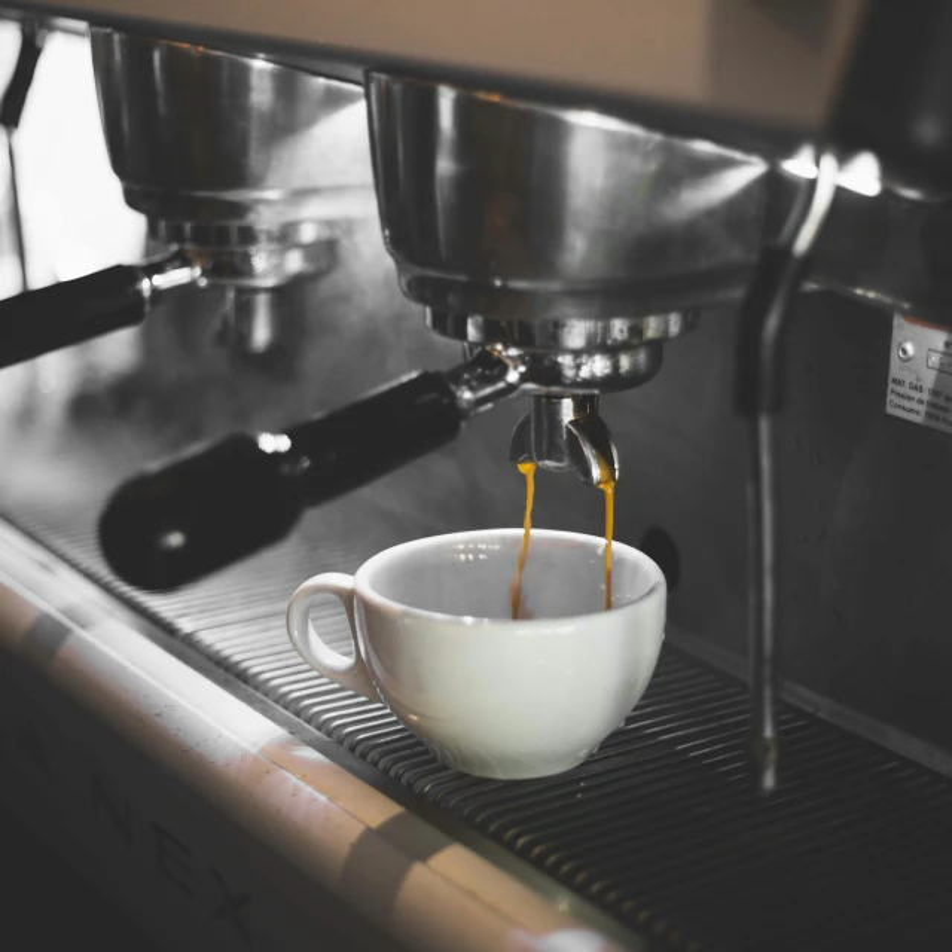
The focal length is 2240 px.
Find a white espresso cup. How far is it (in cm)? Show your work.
Location: (493, 652)
Edges: (287, 628), (656, 655)
Size in pixels = sqrt((656 - 287)^2 + (655 - 628)^2) = 370 px
True size: about 10.5 cm
Distance from the camera = focal length * true size / size in pixels = 2240 * 10.5 / 370 = 63.6 cm
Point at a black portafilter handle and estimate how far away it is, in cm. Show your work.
Location: (272, 481)
Edges: (106, 555), (516, 383)
Size in pixels = sqrt((516 - 106)^2 + (555 - 383)^2) = 445 px
True size: about 12.3 cm
Distance from the camera = focal length * true size / size in pixels = 2240 * 12.3 / 445 = 61.9 cm
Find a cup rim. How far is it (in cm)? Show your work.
Location: (473, 621)
Edges: (354, 582), (664, 576)
Size in pixels = sqrt((664 - 354)^2 + (582 - 576)^2) = 310 px
True size: about 8.9 cm
Distance from the camera = focal length * true size / size in pixels = 2240 * 8.9 / 310 = 64.3 cm
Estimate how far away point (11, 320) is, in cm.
71.9
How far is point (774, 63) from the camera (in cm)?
47.6
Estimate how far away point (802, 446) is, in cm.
71.2
